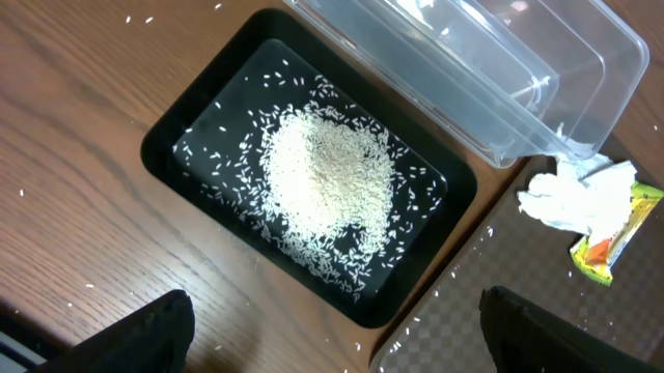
Tell me the distance from the viewpoint to the white tissue.
37.0 cm
right shift needed to reach the white tissue? True or false?
true
Along the direction of approach, how far does the yellow-green-orange snack wrapper lie ahead of the tips?
23.7 cm
The yellow-green-orange snack wrapper sideways from the fingers: how far?
29.9 cm right
